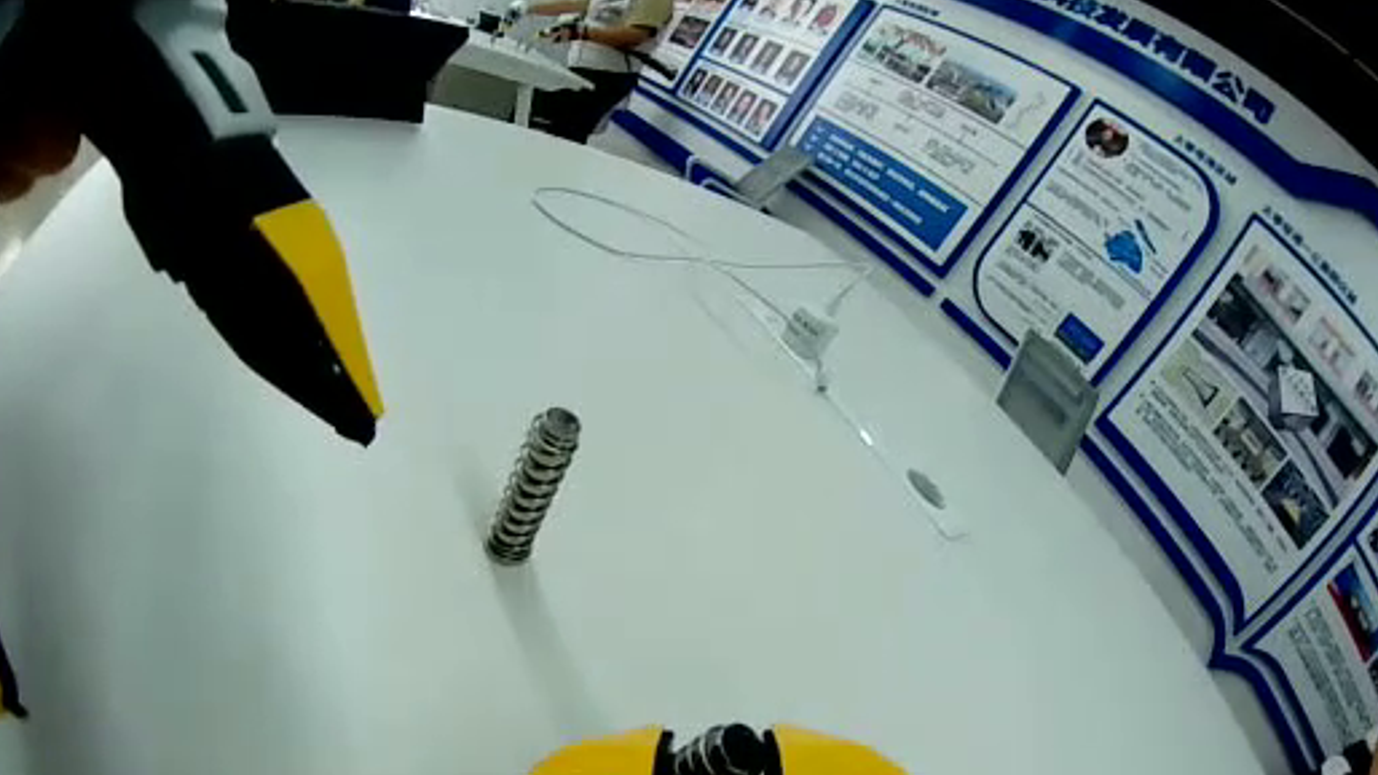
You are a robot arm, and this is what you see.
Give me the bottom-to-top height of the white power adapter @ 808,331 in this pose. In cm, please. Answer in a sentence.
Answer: It's 4.1 centimetres tall.
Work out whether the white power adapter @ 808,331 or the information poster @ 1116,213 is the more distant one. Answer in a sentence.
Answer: That would be the information poster.
